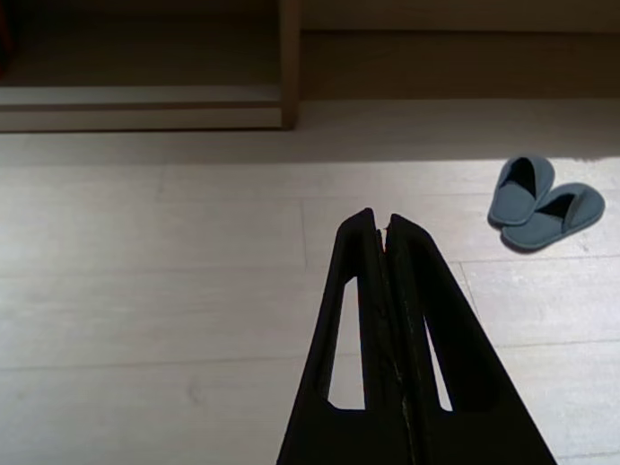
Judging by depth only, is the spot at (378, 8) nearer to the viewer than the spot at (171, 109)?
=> No
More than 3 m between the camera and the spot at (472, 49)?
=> No
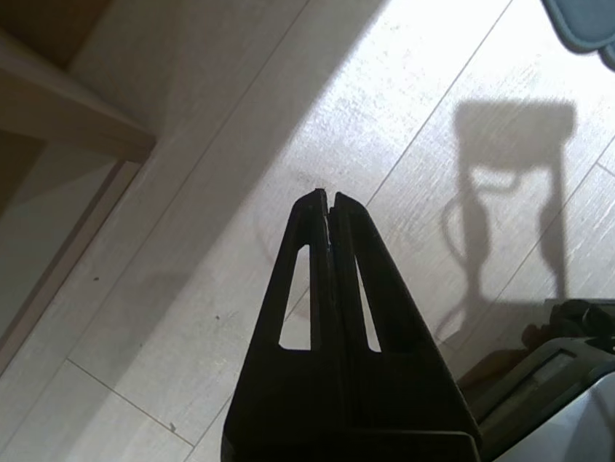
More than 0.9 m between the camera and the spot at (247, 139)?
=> No
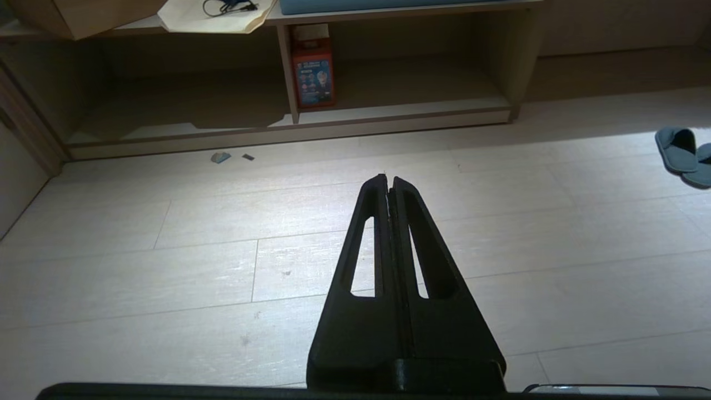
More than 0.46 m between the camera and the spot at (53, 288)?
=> Yes
